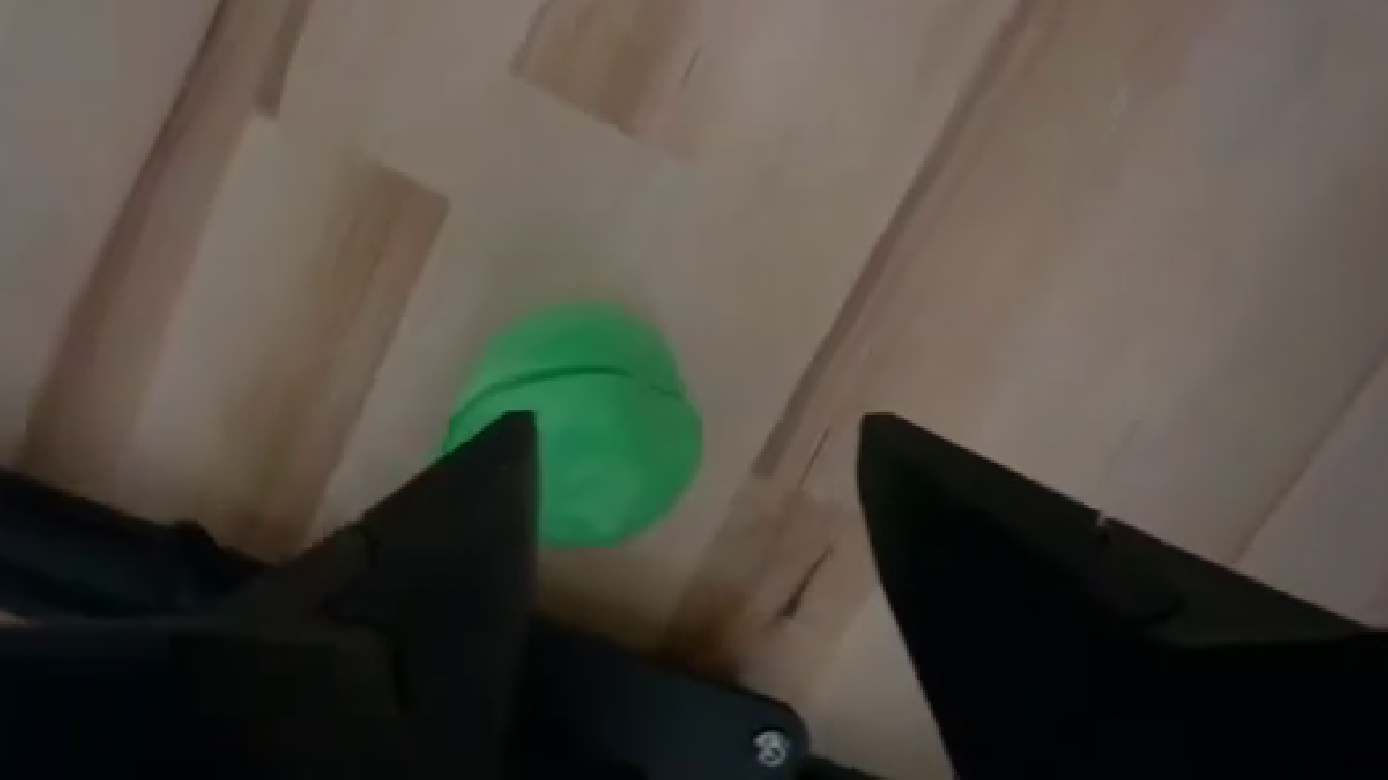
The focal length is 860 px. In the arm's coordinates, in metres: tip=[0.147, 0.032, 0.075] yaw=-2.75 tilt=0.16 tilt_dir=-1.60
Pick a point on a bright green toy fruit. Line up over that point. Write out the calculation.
Bright green toy fruit: at (580, 368)
Going straight down, the gripper lands at: (653, 342)
Error right in the picture ≈ -0.016 m
Error up in the picture ≈ -0.001 m
Picture right, in the arm's axes = (cos(yaw), sin(yaw)) = (cos(-2.75), sin(-2.75)) = (-0.924, -0.382)
Picture up, in the arm's axes = (-sin(yaw), cos(yaw)) = (0.382, -0.924)
Move = error right × picture right + error up × picture up = -0.016 × (-0.924, -0.382) + (-0.001) × (0.382, -0.924) = (0.014, 0.007) m
New position = tip + move = (0.147, 0.032) + (0.014, 0.007) = (0.161, 0.039) m
Length of the move = √(0.014² + 0.007²) = 0.016 m
Lined up before moving (within 0.02 m)? 0.016 < 0.02, so yes
